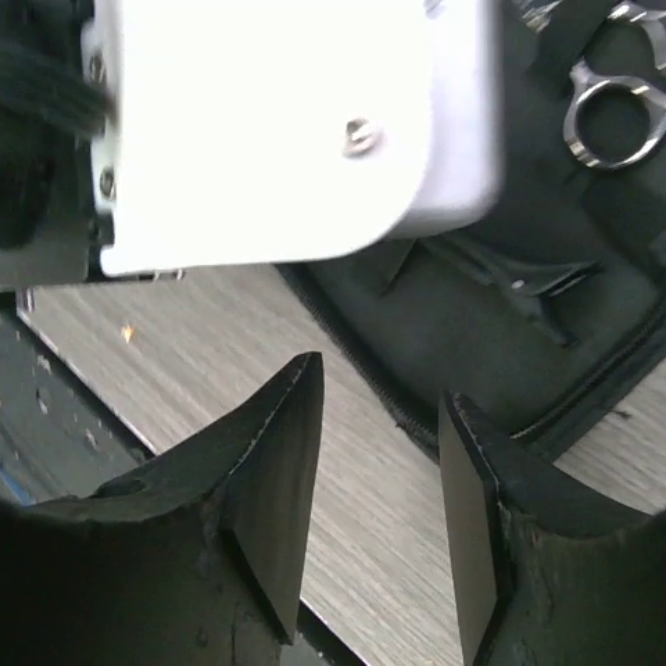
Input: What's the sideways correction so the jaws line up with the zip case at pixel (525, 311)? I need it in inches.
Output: right 1.8 in
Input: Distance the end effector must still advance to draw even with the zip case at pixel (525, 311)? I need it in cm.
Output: around 3.6 cm
